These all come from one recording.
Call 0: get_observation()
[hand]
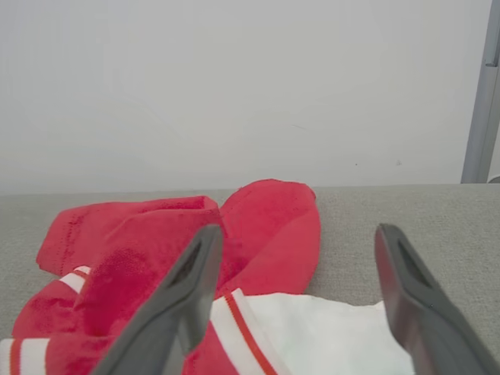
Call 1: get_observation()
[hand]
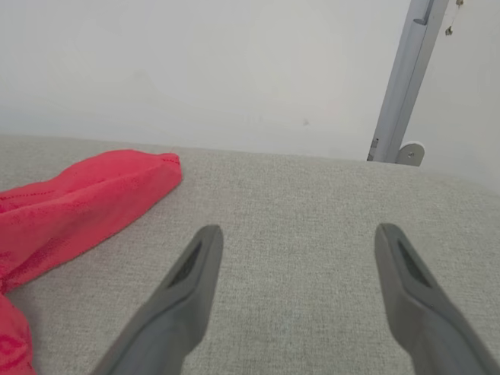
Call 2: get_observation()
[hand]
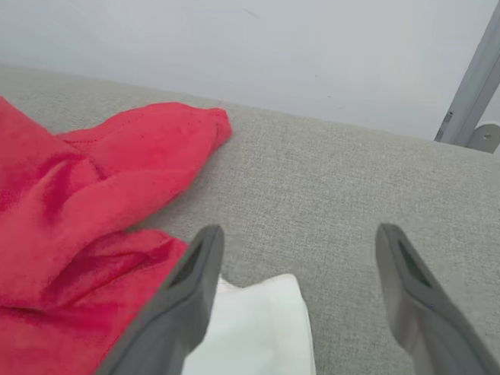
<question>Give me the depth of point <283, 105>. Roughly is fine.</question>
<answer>50 centimeters.</answer>
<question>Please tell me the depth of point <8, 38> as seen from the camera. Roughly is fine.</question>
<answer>53 centimeters.</answer>
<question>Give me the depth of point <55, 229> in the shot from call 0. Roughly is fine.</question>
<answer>30 centimeters.</answer>
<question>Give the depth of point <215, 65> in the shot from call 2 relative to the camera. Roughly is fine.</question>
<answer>48 centimeters.</answer>
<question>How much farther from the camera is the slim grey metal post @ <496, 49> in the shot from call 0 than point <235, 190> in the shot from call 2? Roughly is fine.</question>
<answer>24 centimeters.</answer>
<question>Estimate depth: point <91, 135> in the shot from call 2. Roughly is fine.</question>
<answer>29 centimeters.</answer>
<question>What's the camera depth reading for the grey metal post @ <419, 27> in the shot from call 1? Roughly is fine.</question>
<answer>47 centimeters.</answer>
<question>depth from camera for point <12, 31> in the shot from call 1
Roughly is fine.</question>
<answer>46 centimeters.</answer>
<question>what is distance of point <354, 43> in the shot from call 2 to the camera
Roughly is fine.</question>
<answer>42 centimeters.</answer>
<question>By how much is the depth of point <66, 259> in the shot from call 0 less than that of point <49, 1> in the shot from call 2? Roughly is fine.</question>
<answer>18 centimeters.</answer>
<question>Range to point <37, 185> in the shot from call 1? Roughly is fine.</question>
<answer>31 centimeters.</answer>
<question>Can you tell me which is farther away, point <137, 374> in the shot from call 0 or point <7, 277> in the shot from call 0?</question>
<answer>Point <7, 277> in the shot from call 0.</answer>
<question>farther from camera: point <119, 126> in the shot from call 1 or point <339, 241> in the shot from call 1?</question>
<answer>Point <119, 126> in the shot from call 1.</answer>
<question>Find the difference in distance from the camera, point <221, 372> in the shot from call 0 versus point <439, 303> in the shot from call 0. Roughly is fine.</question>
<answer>9 centimeters.</answer>
